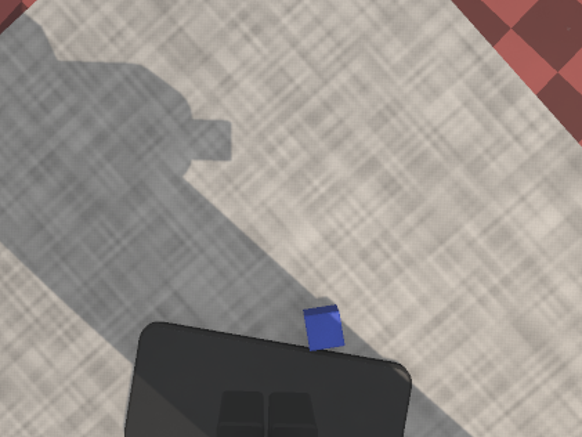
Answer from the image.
Operator: What's the length of the vector from the block at (324, 327) to the spot at pixel (83, 430)?
Robot: Around 159 millimetres
Operator: Give me the depth of the block at (324, 327).
Robot: Around 328 millimetres
Operator: Give me the range from the camera to the phone at (224, 360).
Robot: Around 340 millimetres
